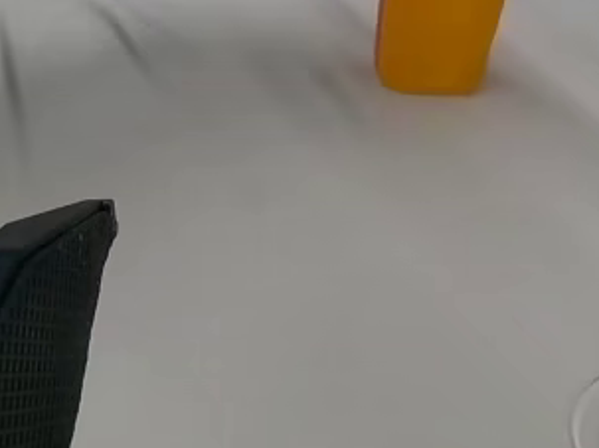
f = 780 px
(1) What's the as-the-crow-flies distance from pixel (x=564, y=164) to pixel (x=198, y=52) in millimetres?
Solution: 194
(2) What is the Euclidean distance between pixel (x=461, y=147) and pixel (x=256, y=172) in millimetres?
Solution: 99
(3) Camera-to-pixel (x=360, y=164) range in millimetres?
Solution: 345
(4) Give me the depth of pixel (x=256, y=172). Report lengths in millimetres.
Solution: 336
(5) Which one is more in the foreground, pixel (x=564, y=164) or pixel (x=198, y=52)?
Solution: pixel (x=564, y=164)
